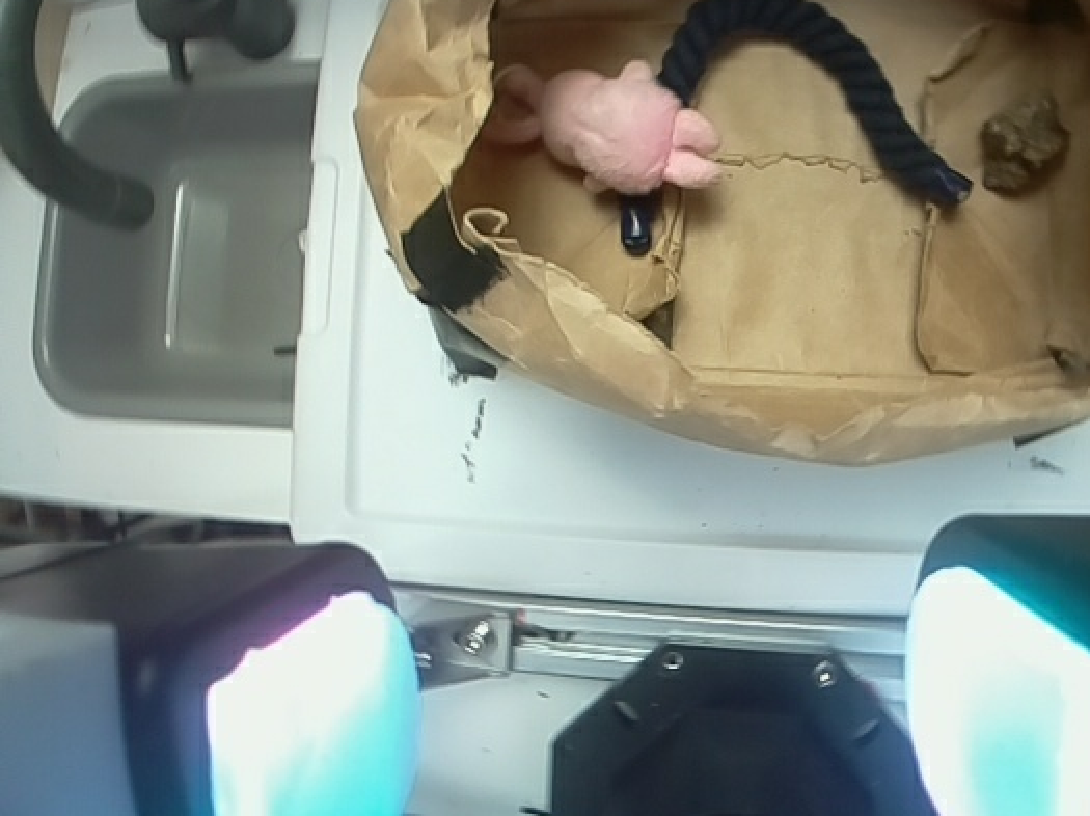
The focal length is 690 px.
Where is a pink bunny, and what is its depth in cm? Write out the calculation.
Location: (619, 127)
Edges: (602, 75), (602, 189)
Span in pixels = 189 - 75 = 114 px
Actual span ≈ 4.4 cm
Depth = focal length * actual span / span in pixels = 690 * 4.4 / 114 = 26.6 cm
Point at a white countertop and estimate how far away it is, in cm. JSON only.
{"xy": [625, 501], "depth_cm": 29.0}
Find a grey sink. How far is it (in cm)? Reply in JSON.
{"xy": [177, 295], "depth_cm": 40.3}
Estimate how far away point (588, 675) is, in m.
0.286
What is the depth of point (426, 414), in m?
0.303
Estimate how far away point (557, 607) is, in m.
0.289
